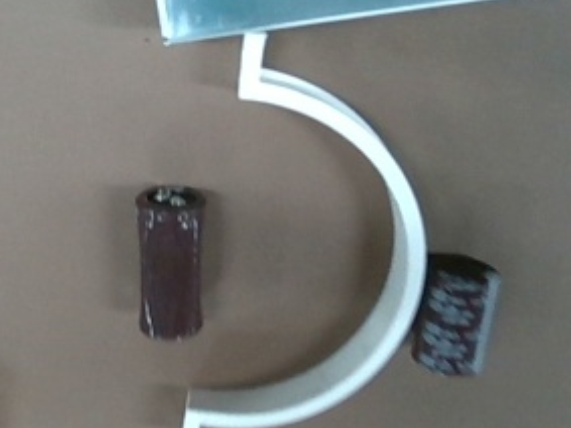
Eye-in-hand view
(1) After rotating the frame by 180°, which direction from the dark electrolytic capacitor near column 170, row 210, right or left, would you look to find the dark cylindrical capacitor near column 463, row 285?
Solution: left
(2) If the dark electrolytic capacitor near column 170, row 210 slid into the dark cylindrical capacitor near column 463, row 285, which way would the dark cylindrical capacitor near column 463, row 285 get knocked from the camera's view, right or left?
Solution: right
(3) Treating the image as a 2D array with row 0 at the bottom, is the dark cylindrical capacitor near column 463, row 285 in a lower-numbered row than the dark electrolytic capacitor near column 170, row 210?
Solution: yes
